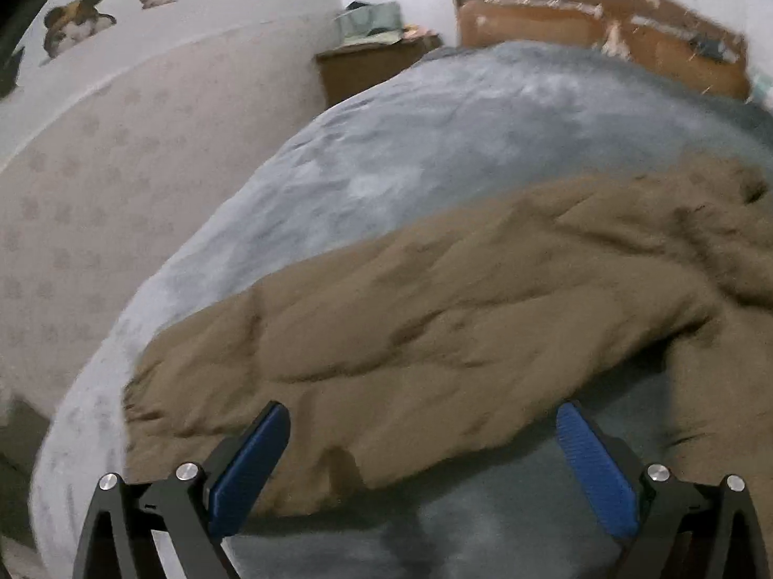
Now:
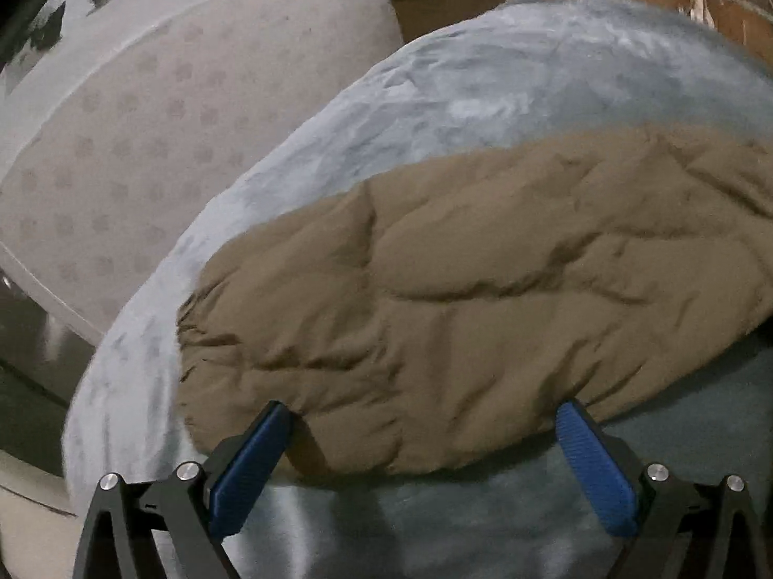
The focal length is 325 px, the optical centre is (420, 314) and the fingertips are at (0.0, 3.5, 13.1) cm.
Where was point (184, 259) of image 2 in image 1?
[123, 341]
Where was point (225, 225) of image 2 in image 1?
[156, 310]
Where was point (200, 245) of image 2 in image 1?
[136, 329]
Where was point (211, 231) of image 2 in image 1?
[145, 316]
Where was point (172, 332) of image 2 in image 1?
[118, 409]
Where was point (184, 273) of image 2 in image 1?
[124, 355]
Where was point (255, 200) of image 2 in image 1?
[180, 288]
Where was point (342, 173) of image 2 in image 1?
[249, 263]
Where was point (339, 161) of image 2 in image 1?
[248, 249]
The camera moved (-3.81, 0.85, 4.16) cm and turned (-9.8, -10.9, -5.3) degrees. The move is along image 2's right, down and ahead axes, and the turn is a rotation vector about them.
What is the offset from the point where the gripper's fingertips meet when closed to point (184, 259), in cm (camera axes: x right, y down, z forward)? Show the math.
Same point in image 1: (123, 341)
Lens distortion: too large to triangulate
Depth by eye: about 23.5 cm
Right of the camera: about -21.5 cm
Down from the camera: about -5.0 cm
From the fingertips = (right, down, depth) - fingertips = (-21.5, -5.0, 23.5) - (0.0, 3.5, 13.1) = (-21.5, -8.5, 10.4) cm
If I closed now, would that point be between the fingertips? no
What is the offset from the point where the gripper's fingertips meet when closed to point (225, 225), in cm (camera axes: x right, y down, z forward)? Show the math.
Same point in image 1: (156, 310)
Lens distortion: too large to triangulate
Depth by eye: about 24.6 cm
Right of the camera: about -17.5 cm
Down from the camera: about -8.1 cm
From the fingertips = (right, down, depth) - fingertips = (-17.5, -8.1, 24.6) - (0.0, 3.5, 13.1) = (-17.5, -11.6, 11.5) cm
If I closed now, would that point be between the fingertips? no
